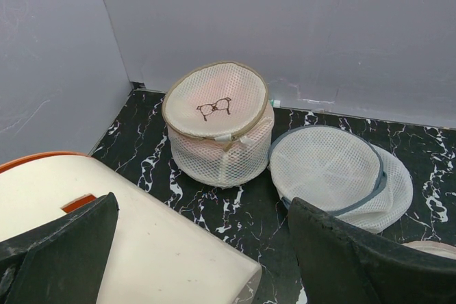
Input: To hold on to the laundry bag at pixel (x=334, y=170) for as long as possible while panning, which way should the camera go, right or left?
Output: right
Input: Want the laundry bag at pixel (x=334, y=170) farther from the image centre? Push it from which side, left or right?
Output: left
